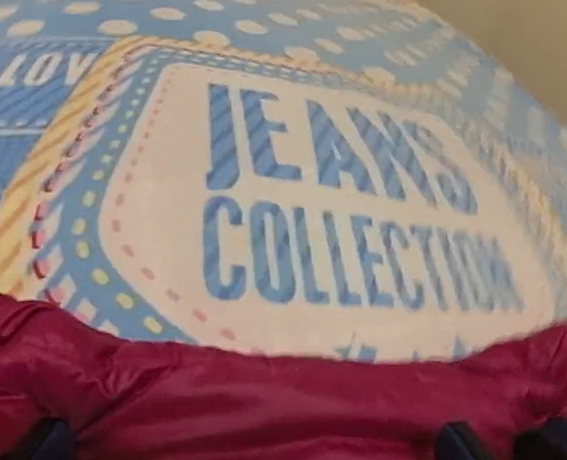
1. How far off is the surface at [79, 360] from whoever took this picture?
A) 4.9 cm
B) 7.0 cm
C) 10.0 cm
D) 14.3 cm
C) 10.0 cm
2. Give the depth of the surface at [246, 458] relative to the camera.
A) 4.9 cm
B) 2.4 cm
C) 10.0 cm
C) 10.0 cm
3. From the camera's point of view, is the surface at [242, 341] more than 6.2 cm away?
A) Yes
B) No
A) Yes
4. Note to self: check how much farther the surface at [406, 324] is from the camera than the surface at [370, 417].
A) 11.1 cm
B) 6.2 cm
B) 6.2 cm
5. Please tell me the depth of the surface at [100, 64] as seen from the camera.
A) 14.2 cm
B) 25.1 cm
B) 25.1 cm
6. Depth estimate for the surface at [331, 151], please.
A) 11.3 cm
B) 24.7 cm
B) 24.7 cm
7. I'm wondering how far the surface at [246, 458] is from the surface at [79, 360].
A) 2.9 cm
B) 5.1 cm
B) 5.1 cm
